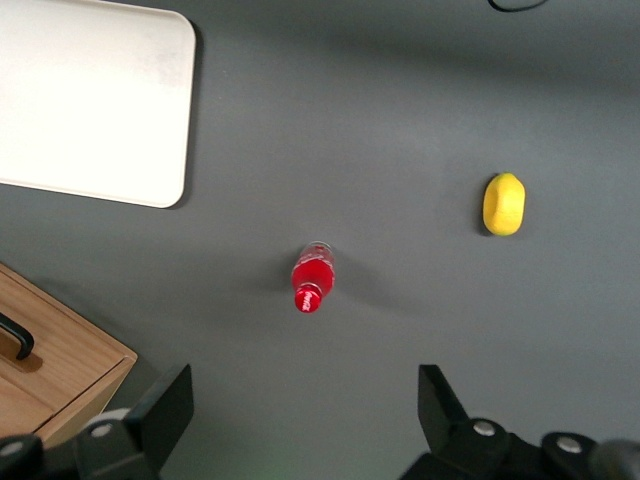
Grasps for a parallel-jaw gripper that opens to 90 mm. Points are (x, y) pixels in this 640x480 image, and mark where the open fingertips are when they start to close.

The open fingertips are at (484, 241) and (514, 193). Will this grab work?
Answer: No

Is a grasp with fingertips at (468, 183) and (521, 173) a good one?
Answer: No

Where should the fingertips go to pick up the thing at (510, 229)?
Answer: [[468, 209], [531, 205]]

